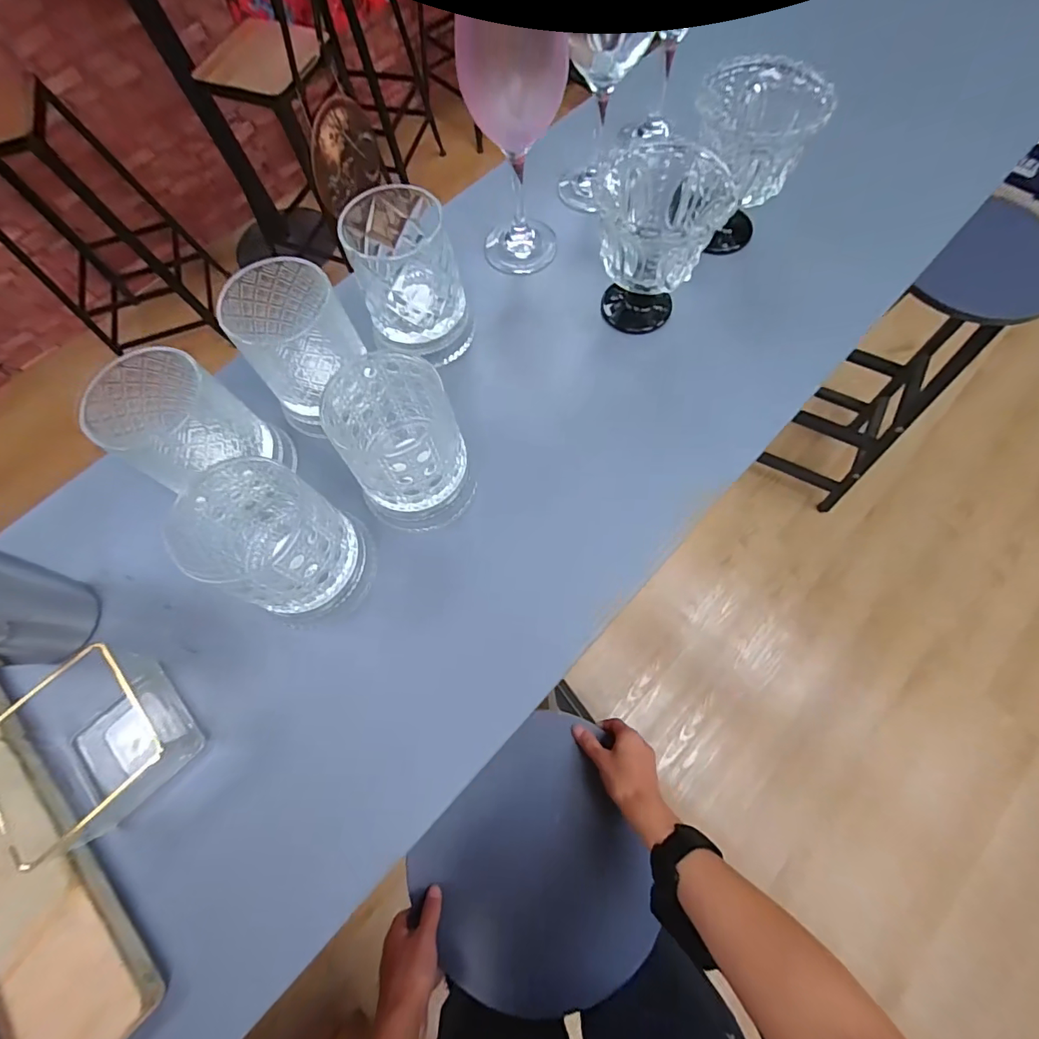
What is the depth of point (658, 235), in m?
0.340
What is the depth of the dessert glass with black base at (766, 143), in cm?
39.8
